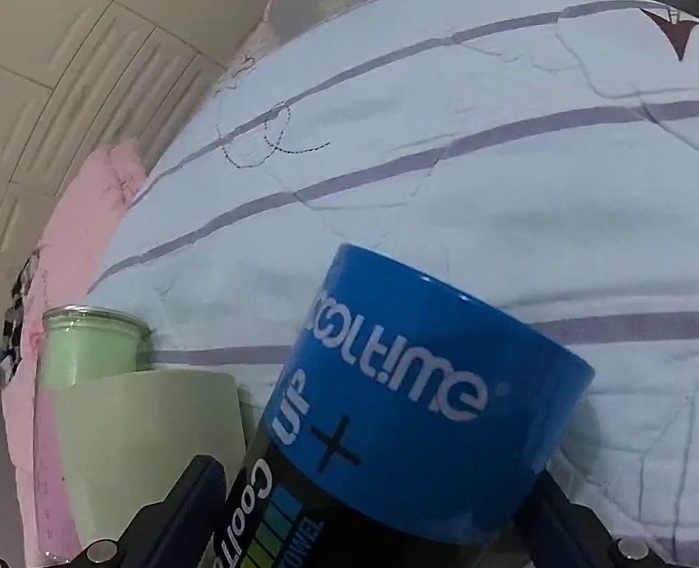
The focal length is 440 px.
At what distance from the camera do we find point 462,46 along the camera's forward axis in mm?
162

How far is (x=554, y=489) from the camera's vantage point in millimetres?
86

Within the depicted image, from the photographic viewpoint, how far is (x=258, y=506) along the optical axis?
0.265 ft

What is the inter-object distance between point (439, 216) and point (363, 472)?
9.8 centimetres

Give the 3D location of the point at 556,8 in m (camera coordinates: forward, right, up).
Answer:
(0.141, 0.083, 0.119)

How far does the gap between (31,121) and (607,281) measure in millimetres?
1851

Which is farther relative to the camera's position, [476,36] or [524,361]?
[476,36]

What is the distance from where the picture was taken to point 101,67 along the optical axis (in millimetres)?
1332

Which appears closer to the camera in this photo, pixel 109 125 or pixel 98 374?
pixel 98 374

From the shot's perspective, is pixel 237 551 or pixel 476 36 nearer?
pixel 237 551

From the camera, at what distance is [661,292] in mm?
96

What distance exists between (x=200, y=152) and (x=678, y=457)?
0.285 metres

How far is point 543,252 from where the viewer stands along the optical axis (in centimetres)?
12.1

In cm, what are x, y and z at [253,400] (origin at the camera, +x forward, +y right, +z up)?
(17.3, -4.0, -4.7)

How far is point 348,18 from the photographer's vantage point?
217 millimetres

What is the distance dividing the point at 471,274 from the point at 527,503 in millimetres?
71

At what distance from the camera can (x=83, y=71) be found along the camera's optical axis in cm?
129.7

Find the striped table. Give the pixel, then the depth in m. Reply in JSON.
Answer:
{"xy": [656, 203], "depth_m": 0.103}

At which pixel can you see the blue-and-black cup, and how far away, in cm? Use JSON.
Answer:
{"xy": [386, 487], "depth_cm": 7.0}
